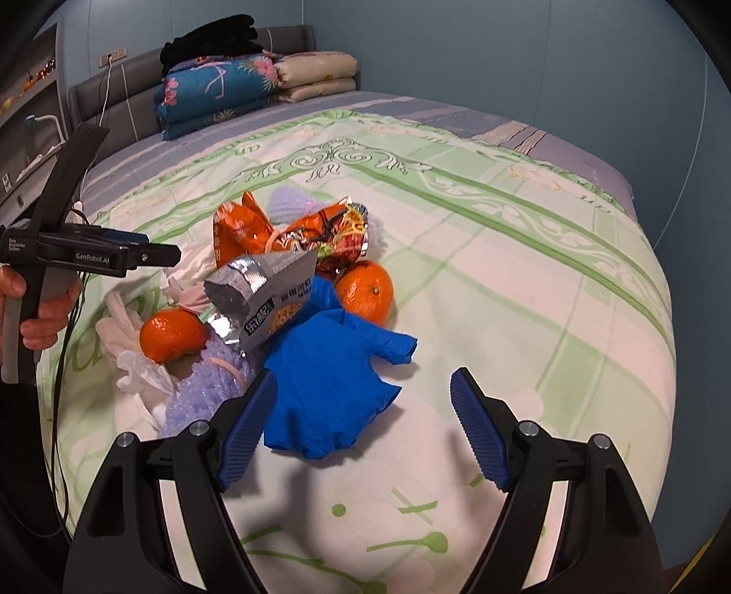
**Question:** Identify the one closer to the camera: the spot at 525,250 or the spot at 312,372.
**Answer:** spot at 312,372

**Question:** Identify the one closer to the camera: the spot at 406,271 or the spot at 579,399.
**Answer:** spot at 579,399

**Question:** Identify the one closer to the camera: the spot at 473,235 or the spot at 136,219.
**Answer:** spot at 473,235

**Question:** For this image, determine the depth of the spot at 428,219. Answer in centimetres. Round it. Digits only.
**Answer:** 31

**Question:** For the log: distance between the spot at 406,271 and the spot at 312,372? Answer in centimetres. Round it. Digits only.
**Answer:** 14

